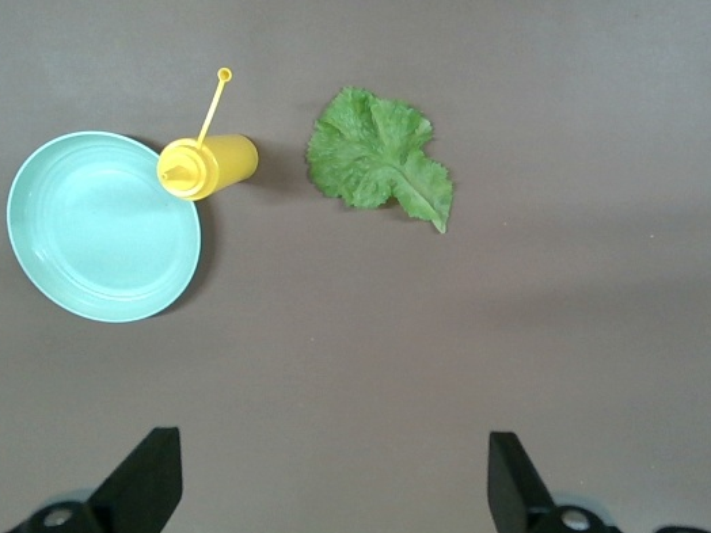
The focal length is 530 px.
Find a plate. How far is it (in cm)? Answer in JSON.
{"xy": [103, 239], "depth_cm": 55.5}
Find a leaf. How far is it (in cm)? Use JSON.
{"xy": [368, 160], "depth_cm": 53.0}
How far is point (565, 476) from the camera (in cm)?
61.9
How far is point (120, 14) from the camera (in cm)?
50.9
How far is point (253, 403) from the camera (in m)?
0.60
